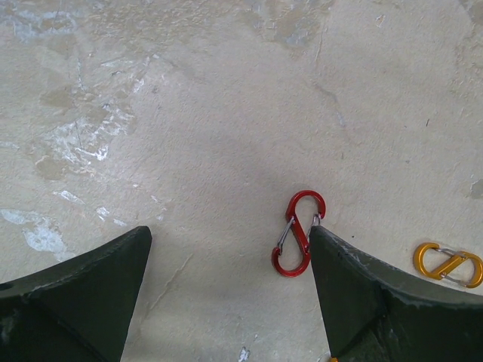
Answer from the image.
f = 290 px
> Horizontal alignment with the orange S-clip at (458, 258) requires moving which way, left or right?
right
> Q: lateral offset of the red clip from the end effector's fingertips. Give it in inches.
right 1.5
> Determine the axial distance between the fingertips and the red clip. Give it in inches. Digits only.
0.6
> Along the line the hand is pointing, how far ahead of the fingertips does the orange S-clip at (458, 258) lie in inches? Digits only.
0.3
